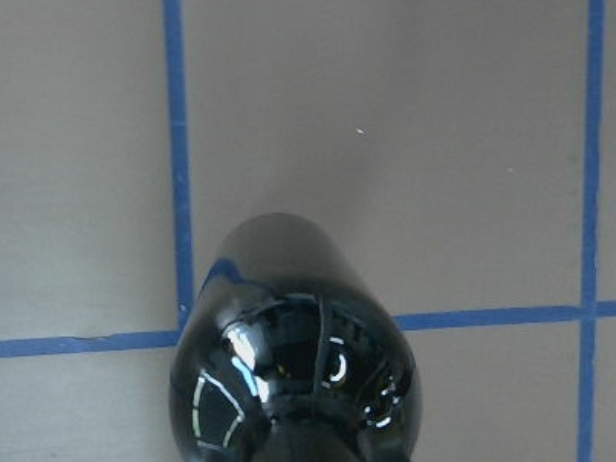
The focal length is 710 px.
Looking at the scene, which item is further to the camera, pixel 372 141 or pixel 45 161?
pixel 372 141

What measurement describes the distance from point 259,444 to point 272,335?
2.9 centimetres

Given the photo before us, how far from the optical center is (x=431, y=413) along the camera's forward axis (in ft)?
1.417

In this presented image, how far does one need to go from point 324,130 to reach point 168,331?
145mm

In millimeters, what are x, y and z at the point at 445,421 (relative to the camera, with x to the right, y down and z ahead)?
(83, 115, 434)

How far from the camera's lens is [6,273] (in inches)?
15.06

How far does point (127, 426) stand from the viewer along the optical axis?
0.403 meters

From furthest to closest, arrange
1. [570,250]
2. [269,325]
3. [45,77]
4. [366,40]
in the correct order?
[570,250] → [366,40] → [45,77] → [269,325]

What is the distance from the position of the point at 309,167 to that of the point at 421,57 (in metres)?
0.089

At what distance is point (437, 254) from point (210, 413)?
25.7cm

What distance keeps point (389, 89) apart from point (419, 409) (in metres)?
0.238

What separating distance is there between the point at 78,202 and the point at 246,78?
0.116 meters

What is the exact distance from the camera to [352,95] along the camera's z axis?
40.3cm

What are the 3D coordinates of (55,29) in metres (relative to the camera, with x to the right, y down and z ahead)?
(-0.136, -0.109, 0.373)

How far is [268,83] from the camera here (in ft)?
1.296

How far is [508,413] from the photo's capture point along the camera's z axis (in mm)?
440

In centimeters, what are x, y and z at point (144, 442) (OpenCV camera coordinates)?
(-9.5, 12.4, 40.5)

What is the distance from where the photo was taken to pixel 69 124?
38.0 cm

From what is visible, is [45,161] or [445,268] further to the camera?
[445,268]

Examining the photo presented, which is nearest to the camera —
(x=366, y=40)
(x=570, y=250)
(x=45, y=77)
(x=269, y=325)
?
(x=269, y=325)

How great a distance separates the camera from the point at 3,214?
0.379 m

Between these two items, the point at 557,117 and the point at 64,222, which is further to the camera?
the point at 557,117

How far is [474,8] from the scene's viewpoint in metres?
0.409
